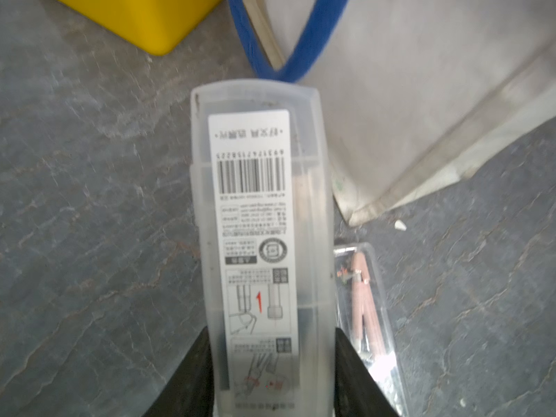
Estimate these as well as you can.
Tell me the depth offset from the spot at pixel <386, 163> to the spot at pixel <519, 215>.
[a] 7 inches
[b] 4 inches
[b]
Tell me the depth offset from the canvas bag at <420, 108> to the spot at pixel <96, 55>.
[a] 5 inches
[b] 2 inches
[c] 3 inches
[a]
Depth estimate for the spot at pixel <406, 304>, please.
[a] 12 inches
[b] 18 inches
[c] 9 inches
[c]
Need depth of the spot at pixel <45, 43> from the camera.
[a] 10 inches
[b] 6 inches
[a]
